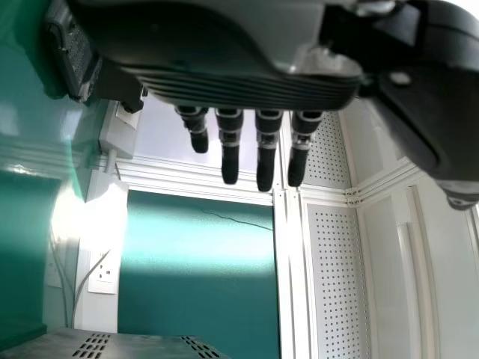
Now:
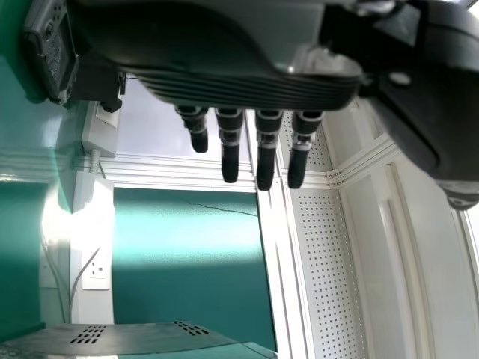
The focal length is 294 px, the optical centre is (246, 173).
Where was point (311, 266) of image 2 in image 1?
[323, 285]
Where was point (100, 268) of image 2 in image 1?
[108, 272]
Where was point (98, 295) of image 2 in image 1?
[103, 299]
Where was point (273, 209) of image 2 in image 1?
[288, 224]
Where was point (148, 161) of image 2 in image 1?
[165, 166]
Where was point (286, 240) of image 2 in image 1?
[299, 257]
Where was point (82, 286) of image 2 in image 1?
[88, 288]
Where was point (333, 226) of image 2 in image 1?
[348, 246]
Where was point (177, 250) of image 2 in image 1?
[187, 259]
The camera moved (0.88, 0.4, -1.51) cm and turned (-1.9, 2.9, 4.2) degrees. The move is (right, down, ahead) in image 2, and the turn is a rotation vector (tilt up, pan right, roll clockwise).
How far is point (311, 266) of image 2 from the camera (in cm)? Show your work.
Match in image 1: (323, 285)
Lens distortion: too large to triangulate
Estimated depth ~ 73.2 cm
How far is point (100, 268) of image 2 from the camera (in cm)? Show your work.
Match in image 1: (108, 272)
Lens distortion: too large to triangulate
Estimated depth ~ 52.0 cm
